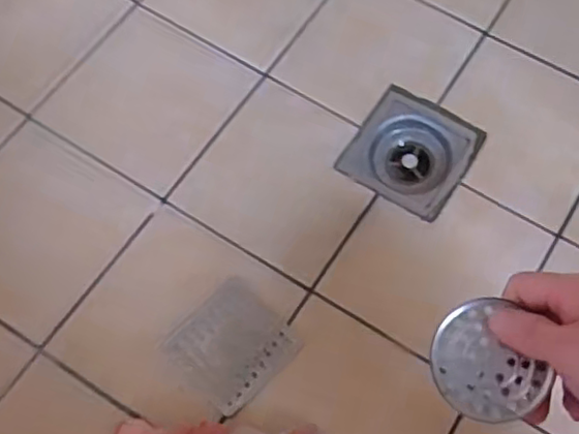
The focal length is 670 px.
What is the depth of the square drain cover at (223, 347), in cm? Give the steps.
Edge pixels: (192, 385), (271, 307)
True size ≈ 8.7 cm
Size in pixels = √((271 - 192)² + (385 - 307)²) = 111 px
Distance from the camera = focal length · true size / size in pixels = 670 · 8.7 / 111 = 52.5 cm
